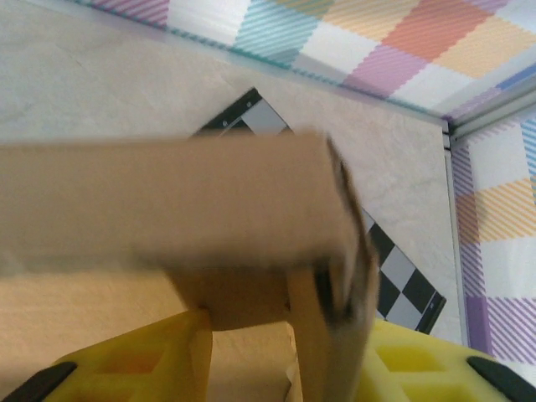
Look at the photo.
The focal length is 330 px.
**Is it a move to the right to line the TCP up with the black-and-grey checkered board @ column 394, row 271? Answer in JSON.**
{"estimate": true}

